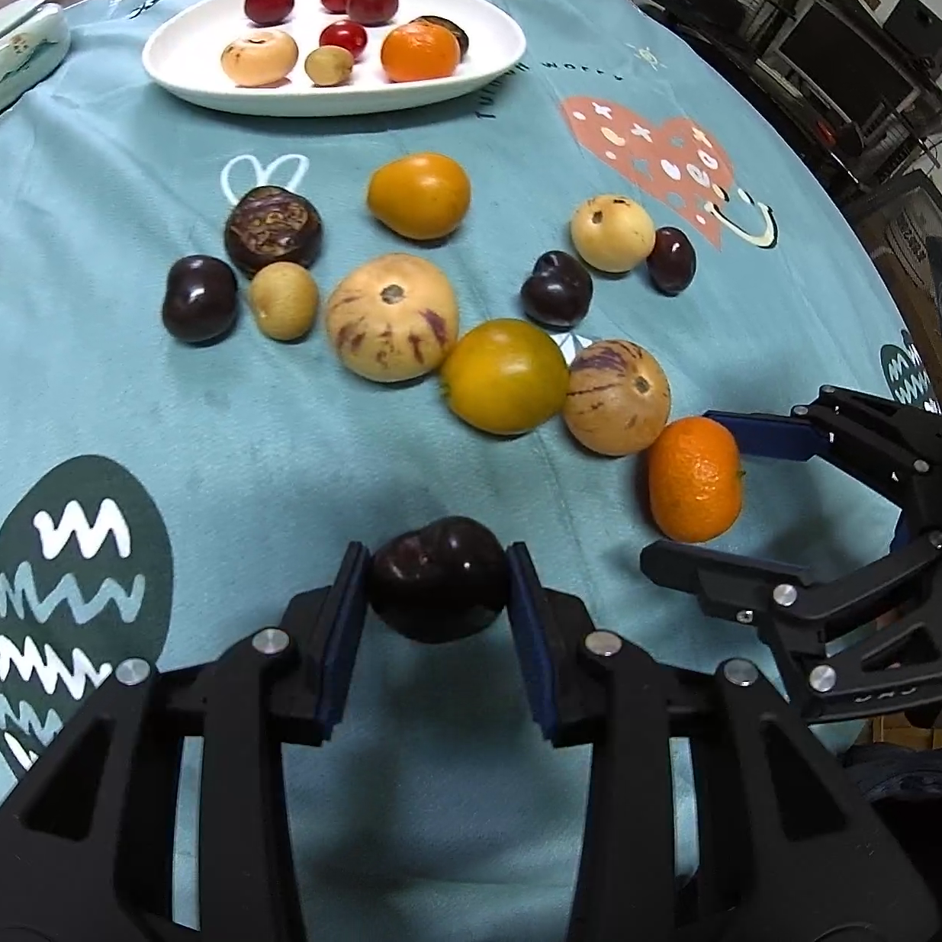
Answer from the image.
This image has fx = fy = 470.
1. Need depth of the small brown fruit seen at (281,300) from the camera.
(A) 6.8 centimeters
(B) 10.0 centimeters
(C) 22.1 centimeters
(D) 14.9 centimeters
(D) 14.9 centimeters
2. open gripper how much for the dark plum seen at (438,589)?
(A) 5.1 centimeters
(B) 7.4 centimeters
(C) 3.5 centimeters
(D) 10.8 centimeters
(C) 3.5 centimeters
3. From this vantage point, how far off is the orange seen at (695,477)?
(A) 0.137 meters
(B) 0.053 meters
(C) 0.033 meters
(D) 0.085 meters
(A) 0.137 meters
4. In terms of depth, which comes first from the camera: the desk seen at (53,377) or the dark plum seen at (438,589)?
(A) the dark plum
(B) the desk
(A) the dark plum
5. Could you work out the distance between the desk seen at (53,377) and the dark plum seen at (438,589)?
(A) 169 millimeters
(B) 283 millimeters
(A) 169 millimeters
